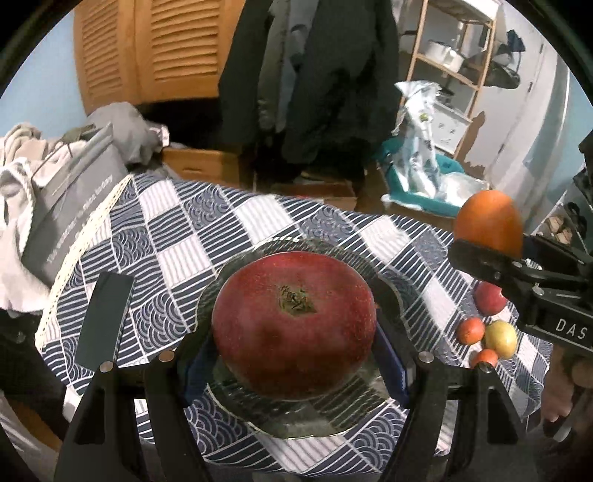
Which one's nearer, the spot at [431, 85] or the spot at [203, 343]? spot at [203, 343]
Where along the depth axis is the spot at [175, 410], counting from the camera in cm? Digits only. 4.5
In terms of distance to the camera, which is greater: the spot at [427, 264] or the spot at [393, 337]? spot at [427, 264]
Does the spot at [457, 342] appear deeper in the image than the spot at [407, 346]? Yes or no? yes
